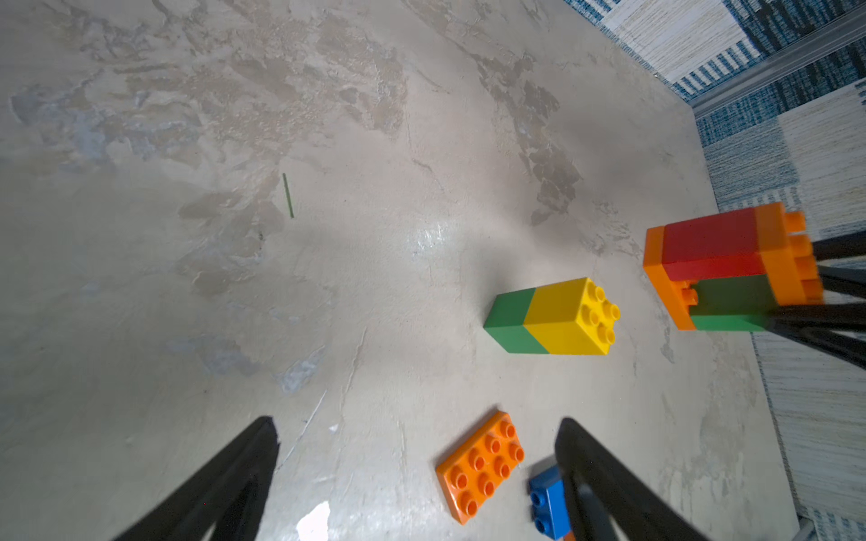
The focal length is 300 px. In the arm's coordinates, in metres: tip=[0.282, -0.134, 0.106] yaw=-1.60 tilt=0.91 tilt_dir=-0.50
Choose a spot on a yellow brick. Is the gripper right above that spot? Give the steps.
Yellow brick: at (573, 316)
Going straight down, the gripper lands at: (339, 405)
Offset right in the image ≈ 0.111 m
Offset up in the image ≈ 0.044 m
Image right, in the arm's axes = (cos(yaw), sin(yaw)) = (cos(-1.60), sin(-1.60)) = (-0.029, -1.000)
Image up, in the arm's axes = (-sin(yaw), cos(yaw)) = (1.000, -0.029)
Move = offset right × image right + offset up × image up = 0.111 × (-0.029, -1.000) + 0.044 × (1.000, -0.029) = (0.041, -0.112) m
Goal = tip + move = (0.282, -0.134) + (0.041, -0.112) = (0.323, -0.246) m
Distance to move = √(0.041² + (-0.112)²) = 0.119 m
Lined up (within 0.02 m)? 0.119 ≥ 0.02, so no
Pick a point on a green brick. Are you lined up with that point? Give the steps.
Green brick: at (506, 316)
Going straight down, the gripper lands at: (339, 405)
Offset right in the image ≈ 0.111 m
Offset up in the image ≈ 0.051 m
Image right, in the arm's axes = (cos(yaw), sin(yaw)) = (cos(-1.60), sin(-1.60)) = (-0.029, -1.000)
Image up, in the arm's axes = (-sin(yaw), cos(yaw)) = (1.000, -0.029)
Move = offset right × image right + offset up × image up = 0.111 × (-0.029, -1.000) + 0.051 × (1.000, -0.029) = (0.048, -0.112) m
Goal = tip + move = (0.282, -0.134) + (0.048, -0.112) = (0.330, -0.246) m
Distance to move = √(0.048² + (-0.112)²) = 0.122 m
Lined up (within 0.02 m)? 0.122 ≥ 0.02, so no
